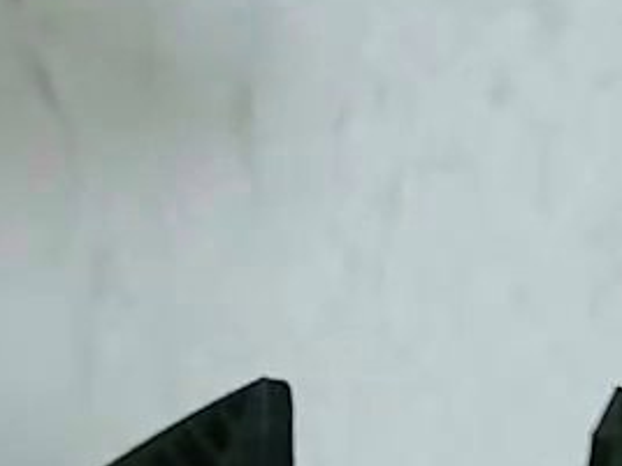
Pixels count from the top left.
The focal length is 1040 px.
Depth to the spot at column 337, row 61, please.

I'd estimate 205 mm.

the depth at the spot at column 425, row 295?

Approximately 206 mm.

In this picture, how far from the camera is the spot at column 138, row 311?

Somewhere near 198 mm.

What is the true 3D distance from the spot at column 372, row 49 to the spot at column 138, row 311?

Straight line: 68 mm.

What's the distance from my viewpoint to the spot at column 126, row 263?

198 mm.

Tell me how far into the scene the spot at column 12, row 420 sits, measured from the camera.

Maybe 193 mm.

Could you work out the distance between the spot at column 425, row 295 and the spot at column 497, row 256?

About 17 mm, straight-line.

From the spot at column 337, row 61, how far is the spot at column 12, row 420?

Looks like 91 mm.

